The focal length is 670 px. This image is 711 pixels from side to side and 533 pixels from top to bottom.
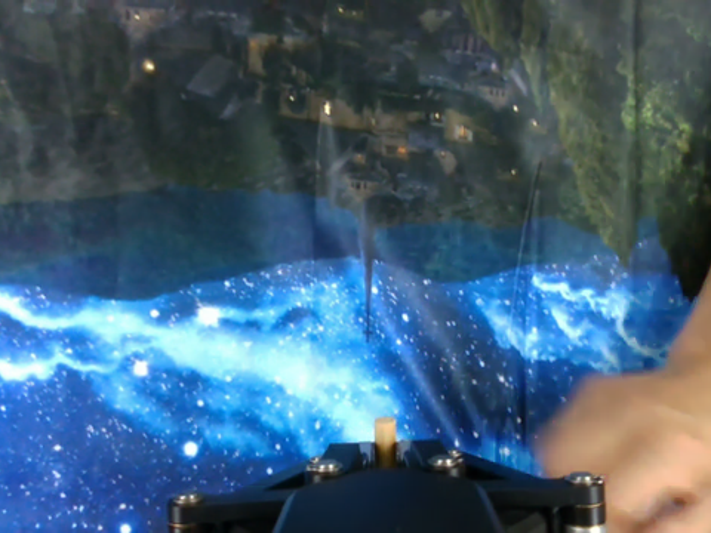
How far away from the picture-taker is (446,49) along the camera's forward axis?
1.469ft

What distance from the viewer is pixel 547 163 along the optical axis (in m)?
0.454

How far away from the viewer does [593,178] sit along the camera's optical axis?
457 millimetres

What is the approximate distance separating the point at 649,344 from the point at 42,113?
0.458 metres

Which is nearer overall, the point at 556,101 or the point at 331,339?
the point at 331,339

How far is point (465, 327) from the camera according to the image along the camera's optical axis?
0.439m

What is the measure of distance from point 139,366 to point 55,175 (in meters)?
0.137

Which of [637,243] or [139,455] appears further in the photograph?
[637,243]

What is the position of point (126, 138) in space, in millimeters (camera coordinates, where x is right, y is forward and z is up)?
(-152, 422, 86)

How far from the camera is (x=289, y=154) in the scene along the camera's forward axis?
430 millimetres

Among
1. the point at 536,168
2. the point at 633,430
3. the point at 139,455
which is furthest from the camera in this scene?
the point at 536,168

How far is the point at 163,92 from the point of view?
1.393 ft

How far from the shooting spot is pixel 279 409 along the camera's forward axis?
0.422 metres

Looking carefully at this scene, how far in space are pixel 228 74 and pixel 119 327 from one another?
0.610ft

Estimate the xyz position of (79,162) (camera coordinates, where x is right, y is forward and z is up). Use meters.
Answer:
(-0.181, 0.419, 0.069)

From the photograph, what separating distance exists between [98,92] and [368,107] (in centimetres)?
18.1

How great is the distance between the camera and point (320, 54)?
0.435 metres

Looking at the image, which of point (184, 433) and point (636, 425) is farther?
point (184, 433)

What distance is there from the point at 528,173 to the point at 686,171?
0.129 meters

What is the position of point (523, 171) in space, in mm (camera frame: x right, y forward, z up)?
(127, 451, 73)

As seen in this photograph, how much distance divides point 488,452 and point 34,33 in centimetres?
42.0

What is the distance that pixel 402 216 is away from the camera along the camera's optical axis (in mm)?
438

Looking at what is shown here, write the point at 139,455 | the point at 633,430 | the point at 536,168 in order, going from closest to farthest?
the point at 633,430 < the point at 139,455 < the point at 536,168
